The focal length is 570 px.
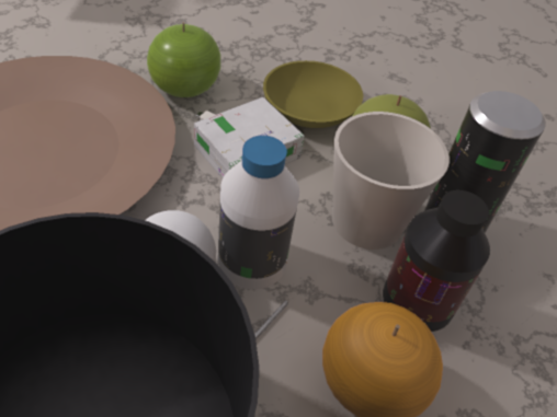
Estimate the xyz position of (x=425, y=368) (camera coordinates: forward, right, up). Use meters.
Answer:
(0.366, 0.089, -0.096)

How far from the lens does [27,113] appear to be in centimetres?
56.7

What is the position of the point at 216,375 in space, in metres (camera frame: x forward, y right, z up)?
(0.409, -0.044, -0.117)

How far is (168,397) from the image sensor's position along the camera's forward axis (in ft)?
1.29

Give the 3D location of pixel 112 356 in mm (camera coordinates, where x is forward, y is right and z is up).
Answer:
(409, -119, -106)

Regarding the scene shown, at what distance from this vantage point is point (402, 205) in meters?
0.45

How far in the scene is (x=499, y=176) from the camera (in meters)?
0.45

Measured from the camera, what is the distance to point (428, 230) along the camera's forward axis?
40.2cm

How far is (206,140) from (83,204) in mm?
127

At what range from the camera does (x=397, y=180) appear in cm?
51.5

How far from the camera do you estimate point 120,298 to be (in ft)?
1.36

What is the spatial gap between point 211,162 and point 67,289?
199 mm

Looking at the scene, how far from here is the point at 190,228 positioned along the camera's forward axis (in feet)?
1.36

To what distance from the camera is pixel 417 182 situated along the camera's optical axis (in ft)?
1.63

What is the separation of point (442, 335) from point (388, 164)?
148 mm
